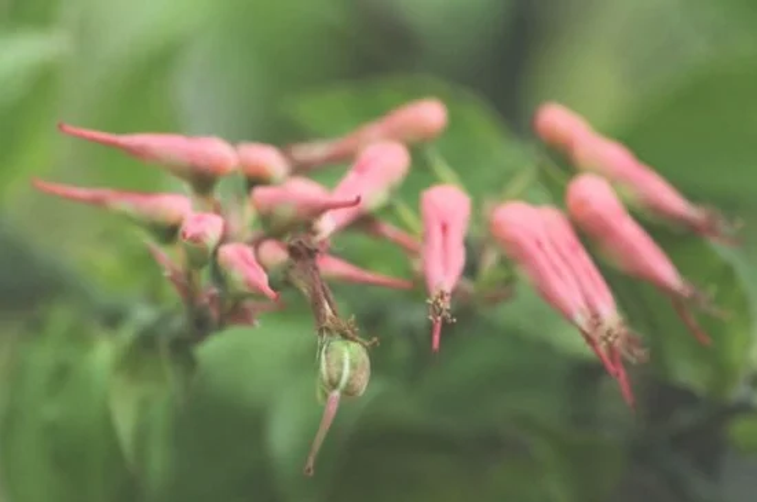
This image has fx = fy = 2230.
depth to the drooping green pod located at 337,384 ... 0.213 metres.
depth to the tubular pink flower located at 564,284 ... 0.234 metres.
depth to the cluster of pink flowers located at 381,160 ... 0.245 metres.
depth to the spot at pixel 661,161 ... 0.294 metres.
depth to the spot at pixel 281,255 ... 0.223 metres.
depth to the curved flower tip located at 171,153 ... 0.232 metres.
